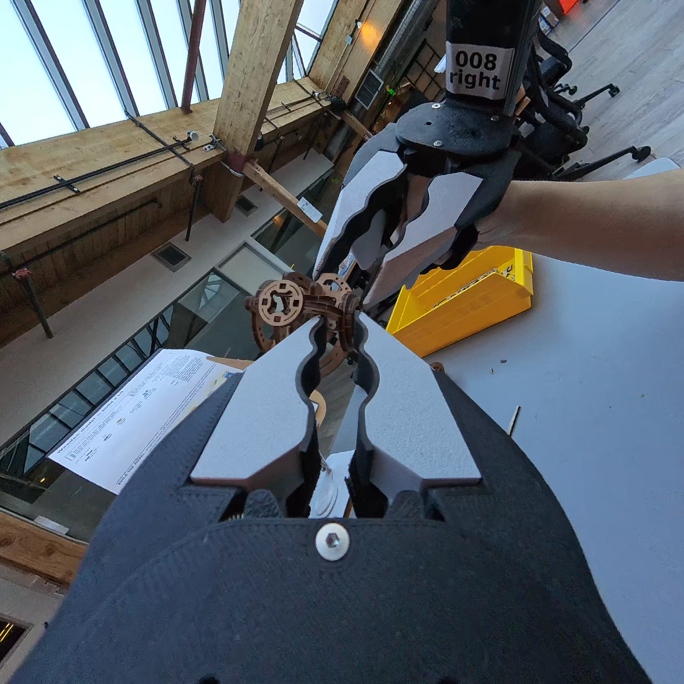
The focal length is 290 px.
* **nearest to cam (the printed paper sheet at x=140, y=407|pixel x=642, y=81):** printed paper sheet at x=140, y=407
* **measured depth of the yellow bin at x=462, y=296 (m):** 0.5
* **pixel x=571, y=428 distance from viewpoint (m):** 0.3
* **pixel x=190, y=200 depth (from camera) (m):** 5.0
* **direct distance pixel x=405, y=121–the yellow bin at x=462, y=296 (m):** 0.4
* **Distance (the printed paper sheet at x=140, y=407, pixel x=649, y=127) (m):** 2.8
* **dist pixel x=190, y=200 to pixel x=571, y=428 (m):** 6.1
* **camera-to-pixel x=84, y=316 distance (m):** 3.6
